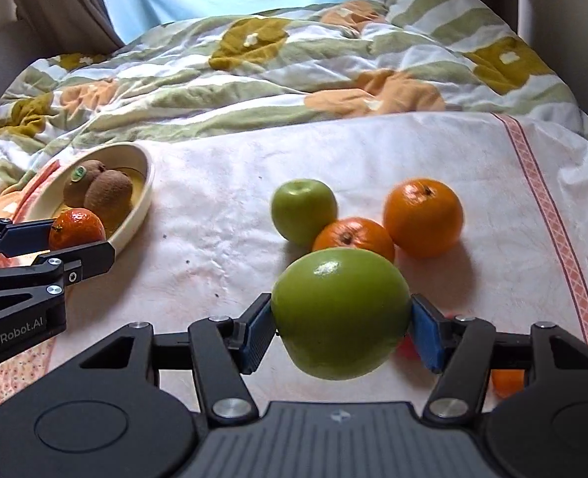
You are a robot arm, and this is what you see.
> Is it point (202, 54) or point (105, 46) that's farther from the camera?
Point (105, 46)
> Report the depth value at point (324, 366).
Approximately 12.0cm
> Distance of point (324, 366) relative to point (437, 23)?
Approximately 105.1cm
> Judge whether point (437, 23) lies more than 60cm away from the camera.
Yes
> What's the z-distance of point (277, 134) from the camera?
Approximately 40.4cm
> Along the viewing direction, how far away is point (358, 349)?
Approximately 11.5cm
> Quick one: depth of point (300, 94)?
Approximately 77.6cm
